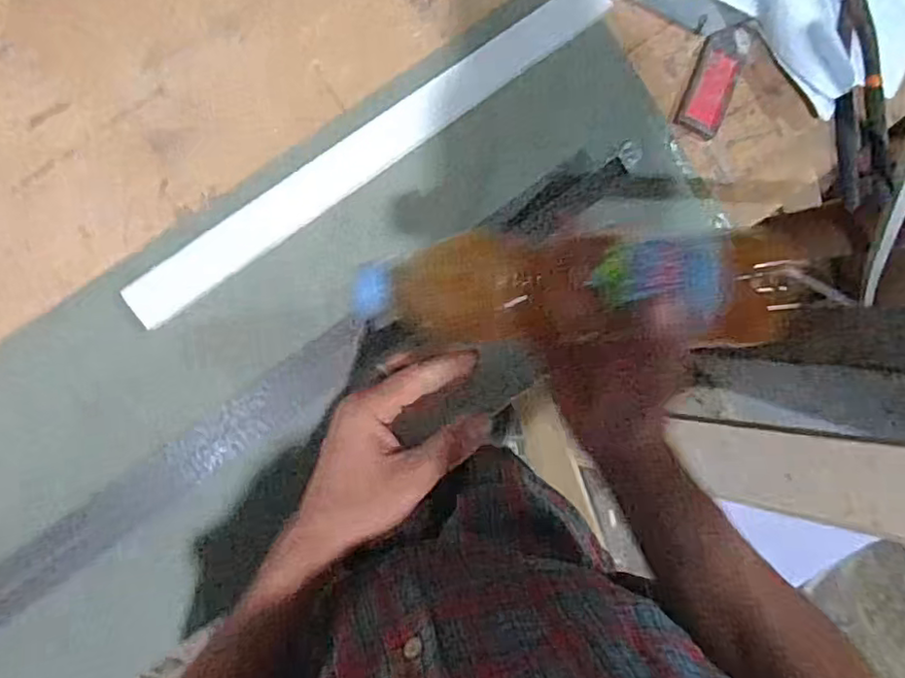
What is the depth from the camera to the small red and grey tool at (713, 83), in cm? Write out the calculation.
Edge pixels: (736, 25), (692, 135)
True span parallel to the image plane ≈ 11.4 cm
Span in the image = √((736 - 692)² + (135 - 25)²) = 118 px
Focal length ≈ 620 px
Depth = focal length · true span / span in the image = 620 · 11.4 / 118 = 59.9 cm
